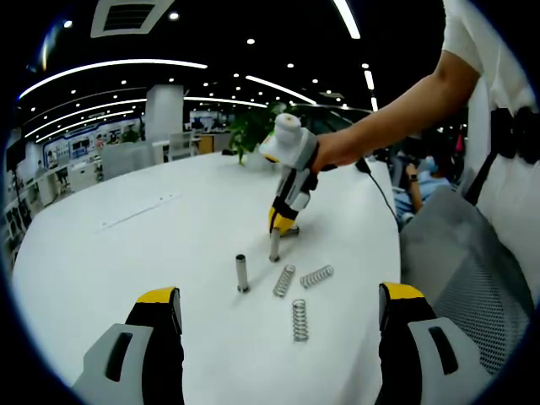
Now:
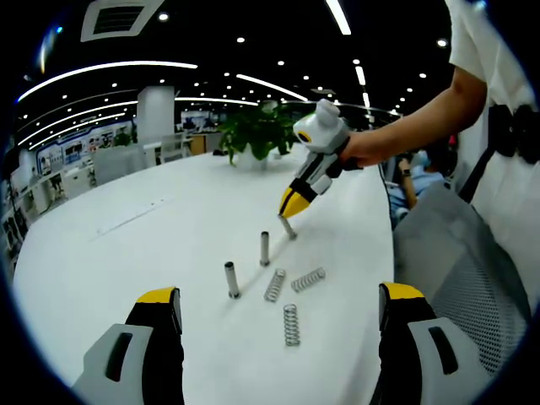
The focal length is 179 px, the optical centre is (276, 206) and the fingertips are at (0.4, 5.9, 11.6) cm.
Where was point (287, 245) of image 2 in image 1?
[296, 242]
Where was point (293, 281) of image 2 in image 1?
[302, 277]
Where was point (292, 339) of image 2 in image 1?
[301, 334]
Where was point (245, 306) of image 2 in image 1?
[253, 301]
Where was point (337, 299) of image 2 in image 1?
[343, 297]
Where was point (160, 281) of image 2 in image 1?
[165, 276]
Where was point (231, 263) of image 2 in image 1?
[242, 256]
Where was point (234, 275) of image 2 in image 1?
[245, 268]
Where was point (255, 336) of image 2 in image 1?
[263, 331]
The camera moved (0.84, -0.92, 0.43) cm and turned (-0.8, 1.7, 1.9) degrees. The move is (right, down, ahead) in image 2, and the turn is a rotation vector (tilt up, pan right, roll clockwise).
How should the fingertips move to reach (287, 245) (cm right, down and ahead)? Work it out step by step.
Match in image 1: (296, 242)
Lens distortion: small
Without the rotation = (296, 242) rotated by (0.8, -1.7, -1.9) degrees = (292, 239)
Parallax in y = 239 − 245 = -6 px, too small to triangulate
Depth by eye ≈ 32.2 cm
Right of the camera = (x − centre x) × depth / focal length = (287 − 276) × 32.2 / 179 = 2.0 cm
Down from the camera = (y − centre y) × depth / focal length = (245 − 206) × 32.2 / 179 = 7.0 cm
Offset = (right, down, depth) − fingertips = (2.0, 7.0, 32.2) − (0.4, 5.9, 11.6) = (1.6, 1.1, 20.6) cm
Between the fingers? no
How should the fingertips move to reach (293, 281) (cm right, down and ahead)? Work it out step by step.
Match in image 1: (302, 277)
Lens distortion: small
Without the rotation = (302, 277) rotated by (0.8, -1.7, -1.9) degrees = (299, 273)
Parallax in y = 273 − 281 = -8 px, too small to triangulate
Depth by eye ≈ 23.2 cm
Right of the camera ≈ 2.3 cm
Down from the camera ≈ 10.4 cm
Offset = (right, down, depth) − fingertips = (2.3, 10.4, 23.2) − (0.4, 5.9, 11.6) = (1.9, 4.5, 11.6) cm
Between the fingers? no
